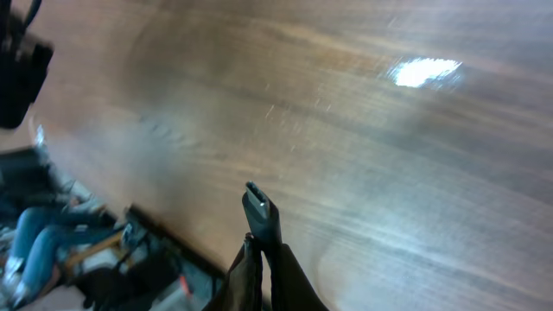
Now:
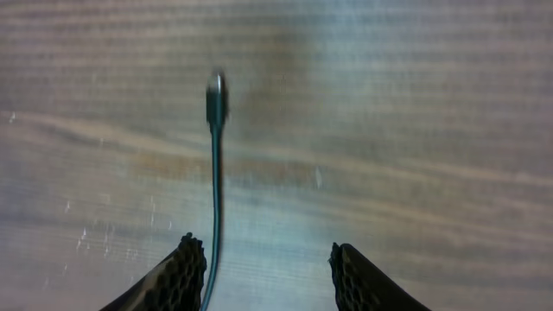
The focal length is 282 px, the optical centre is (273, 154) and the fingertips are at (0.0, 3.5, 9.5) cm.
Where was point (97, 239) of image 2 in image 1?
[278, 113]
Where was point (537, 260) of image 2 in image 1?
out of view
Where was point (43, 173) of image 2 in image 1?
[260, 61]
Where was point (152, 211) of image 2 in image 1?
[319, 95]
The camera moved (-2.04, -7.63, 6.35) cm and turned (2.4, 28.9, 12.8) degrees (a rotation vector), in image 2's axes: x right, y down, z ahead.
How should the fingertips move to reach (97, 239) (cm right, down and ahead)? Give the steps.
In image 1: (278, 113)
Lens distortion: small
With the camera's turn undone = (278, 113) rotated by (-2.4, -28.9, -12.8) degrees = (116, 138)
Shift in y = 138 − 239 = -101 px
Pixels from centre = 138 − 154 = -16 px
Depth = (focal length × move down − pixels from centre × move ahead) / shift = (282 × (-7.63) − (-16) × 6.35) / (-101) = (-2151.66 − (-101.6)) / (-101) = -2050.06 / (-101) = 20.3 cm
Right of the camera ≈ -12.9 cm
Down from the camera ≈ 6.2 cm
Offset = (right, down, depth) − fingertips = (-12.9, 6.2, 20.3) − (0.0, 3.5, 9.5) = (-12.9, 2.7, 10.8) cm
Would closing now pinch that exact spot? no
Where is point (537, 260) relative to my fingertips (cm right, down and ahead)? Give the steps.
In image 1: out of view, so can't triangulate
Depth ≈ 19.1 cm
Right of the camera ≈ 18.1 cm
Down from the camera ≈ 7.3 cm
Offset = (right, down, depth) − fingertips = (18.1, 7.3, 19.1) − (0.0, 3.5, 9.5) = (18.1, 3.8, 9.6) cm
Would closing now pinch that exact spot? no
